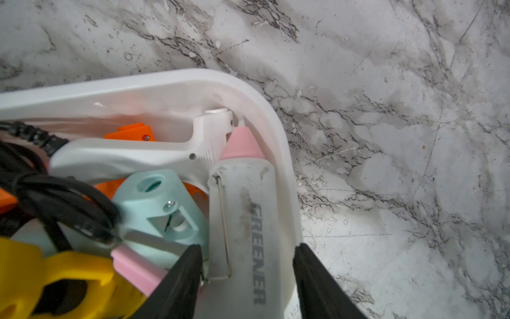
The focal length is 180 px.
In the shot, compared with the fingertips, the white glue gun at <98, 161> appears higher.
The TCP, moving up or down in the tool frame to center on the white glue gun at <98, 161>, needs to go 40mm up.
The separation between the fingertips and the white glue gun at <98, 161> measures 97mm.
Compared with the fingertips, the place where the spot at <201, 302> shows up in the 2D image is lower.
